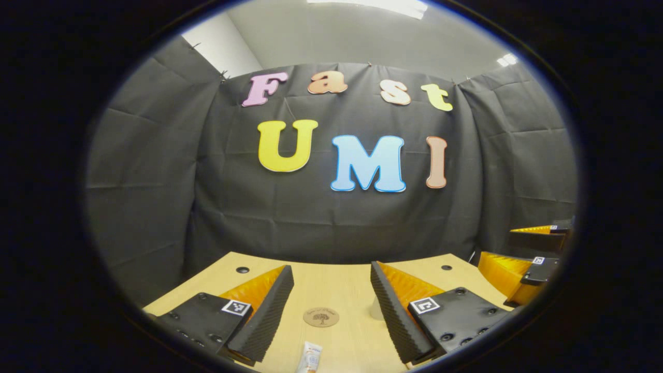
Input: Estimate the distance from the camera to the point at (300, 221). Report lengths in cm. Just the number.
Output: 90
Input: In terms of depth, which comes first from the camera: the point at (426, 292) or the point at (405, 258)?
Output: point at (426, 292)
Input: Calculate the distance from the point at (300, 221) to the point at (287, 233). Report lengths in cm. Just the number.
Output: 11
Input: How far is it from the point at (426, 292) over to the point at (405, 258), in cm? Just the number.
Output: 101
Input: How far does the point at (351, 67) sit from the point at (317, 94), in cm? Just the number.
Output: 45
